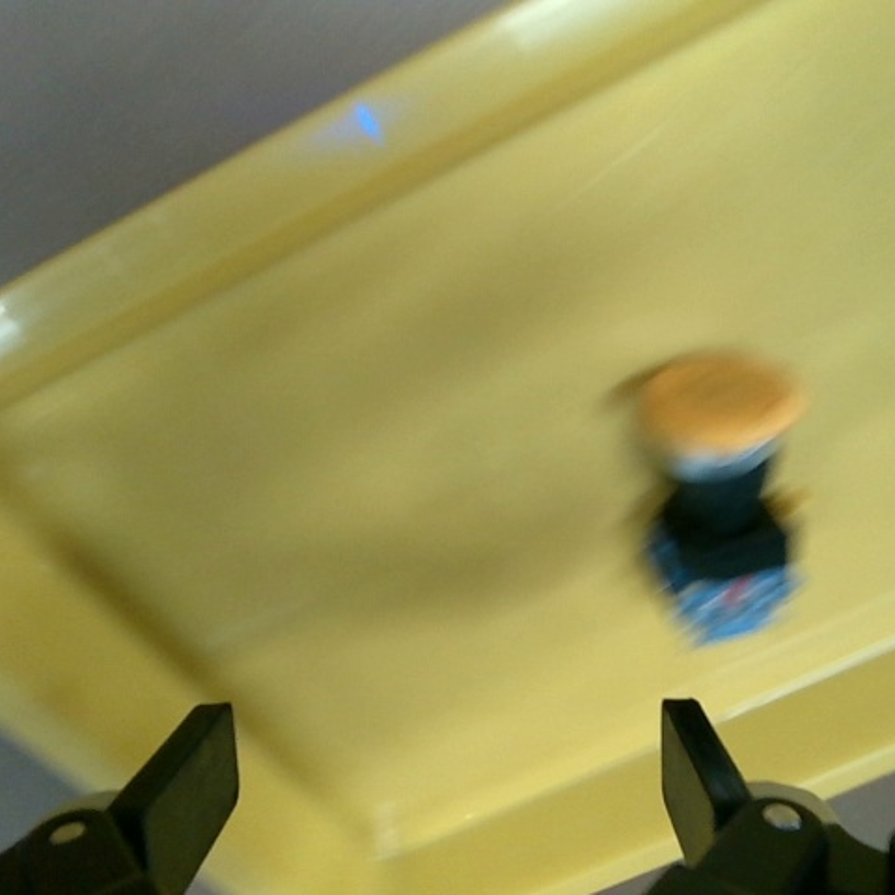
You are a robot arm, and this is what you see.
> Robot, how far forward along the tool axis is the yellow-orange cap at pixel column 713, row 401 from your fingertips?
Something like 2.5 centimeters.
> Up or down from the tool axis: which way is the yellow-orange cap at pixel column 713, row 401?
The gripper should go up.
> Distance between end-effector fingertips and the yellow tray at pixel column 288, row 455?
Distance is 7.8 centimeters.
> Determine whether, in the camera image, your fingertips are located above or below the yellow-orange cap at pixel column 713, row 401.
The fingertips appear below the yellow-orange cap at pixel column 713, row 401 in the camera image.
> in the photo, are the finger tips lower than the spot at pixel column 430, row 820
No.
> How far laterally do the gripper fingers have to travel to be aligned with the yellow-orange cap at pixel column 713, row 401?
6.5 centimeters right.
